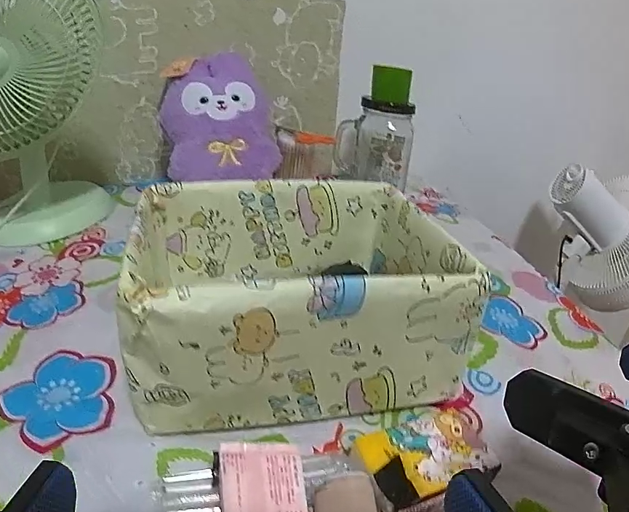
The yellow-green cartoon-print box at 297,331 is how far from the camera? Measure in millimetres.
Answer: Roughly 205 mm from the viewpoint.
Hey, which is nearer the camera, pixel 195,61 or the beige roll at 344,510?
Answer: That would be the beige roll at 344,510.
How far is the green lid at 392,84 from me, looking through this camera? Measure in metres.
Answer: The green lid at 392,84 sits about 0.533 m away.
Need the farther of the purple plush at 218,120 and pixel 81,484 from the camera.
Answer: The purple plush at 218,120, by depth.
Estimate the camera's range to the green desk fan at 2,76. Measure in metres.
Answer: Estimated at 0.307 m.
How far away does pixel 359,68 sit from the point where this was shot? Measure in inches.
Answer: The camera is 25.2 in from pixel 359,68.
